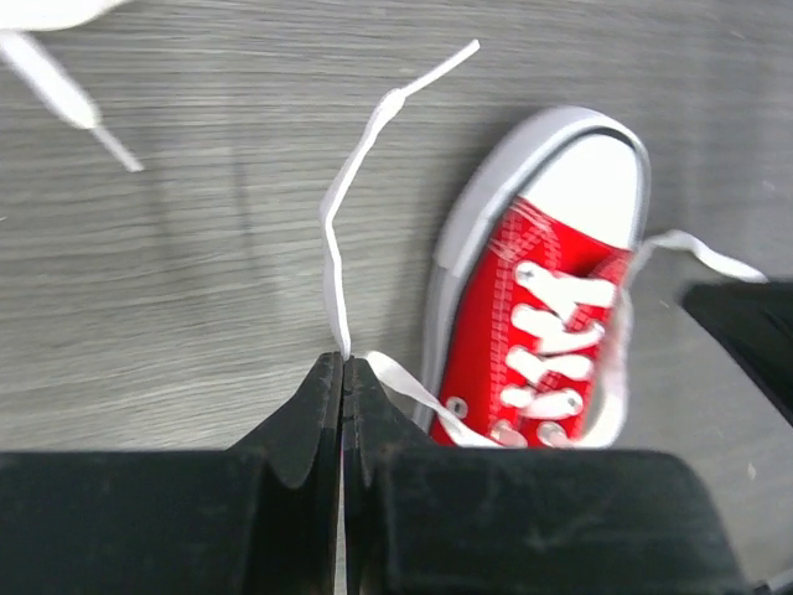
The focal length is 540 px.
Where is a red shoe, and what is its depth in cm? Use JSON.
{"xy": [540, 234], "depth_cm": 20.4}
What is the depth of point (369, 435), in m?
0.087
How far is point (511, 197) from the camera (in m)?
0.203
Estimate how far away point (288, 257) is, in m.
0.213
